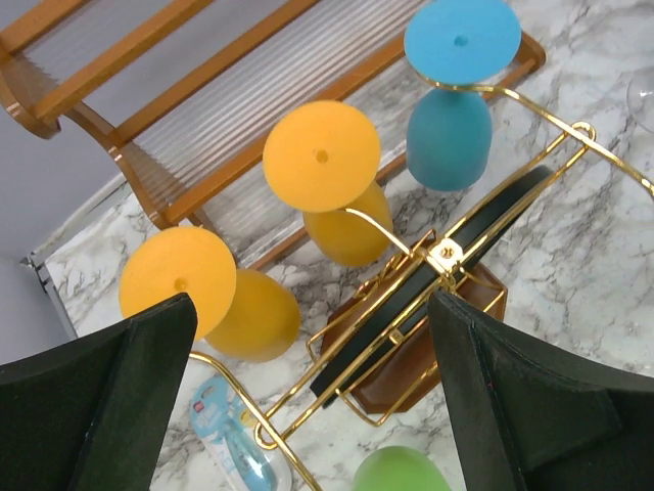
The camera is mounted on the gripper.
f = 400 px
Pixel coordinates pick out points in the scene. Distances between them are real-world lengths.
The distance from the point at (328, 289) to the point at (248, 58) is 11.3in.
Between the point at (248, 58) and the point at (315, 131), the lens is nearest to the point at (315, 131).
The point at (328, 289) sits 20.1in from the camera.
